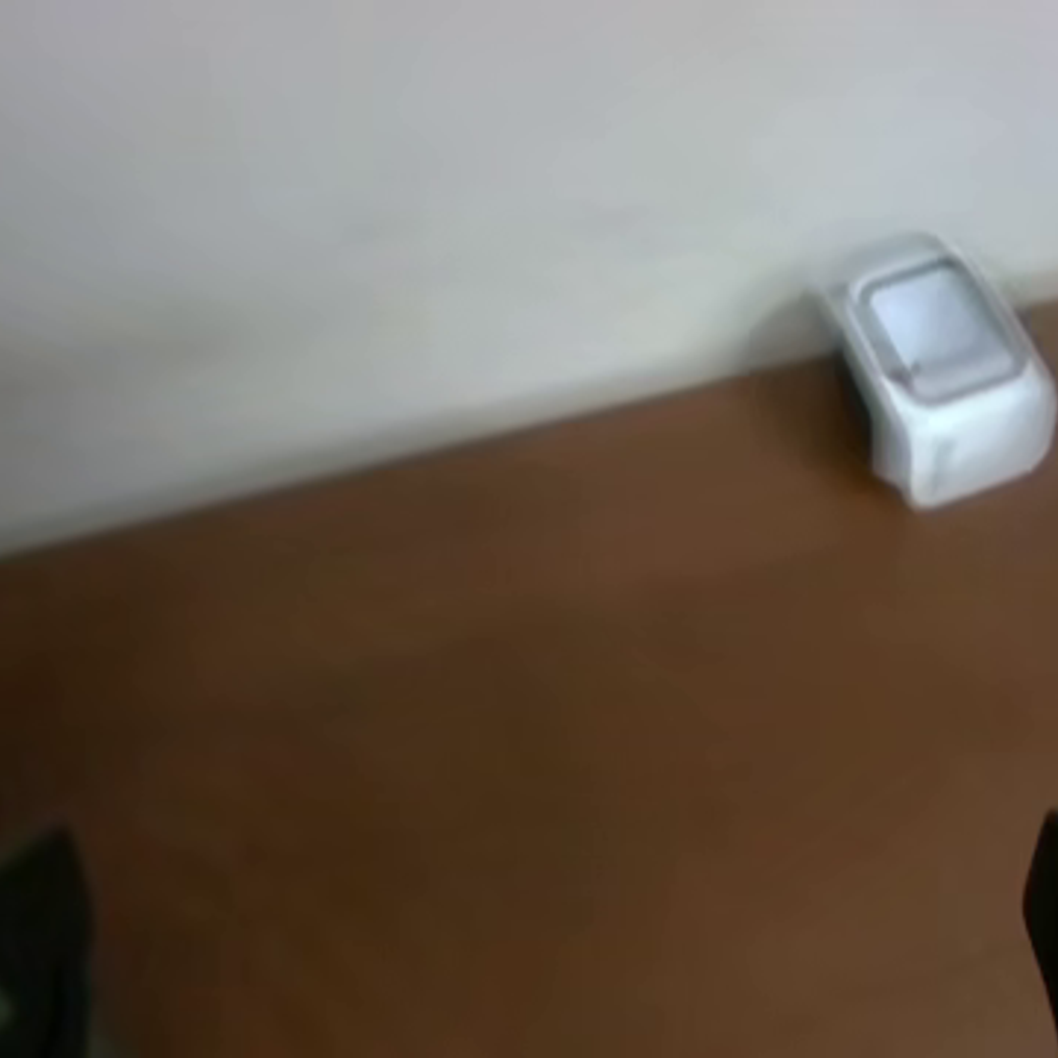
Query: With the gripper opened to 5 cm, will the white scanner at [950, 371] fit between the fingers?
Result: no
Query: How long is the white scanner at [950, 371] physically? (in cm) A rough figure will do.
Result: Maybe 16 cm.
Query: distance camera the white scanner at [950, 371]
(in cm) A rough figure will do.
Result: 53 cm, roughly.
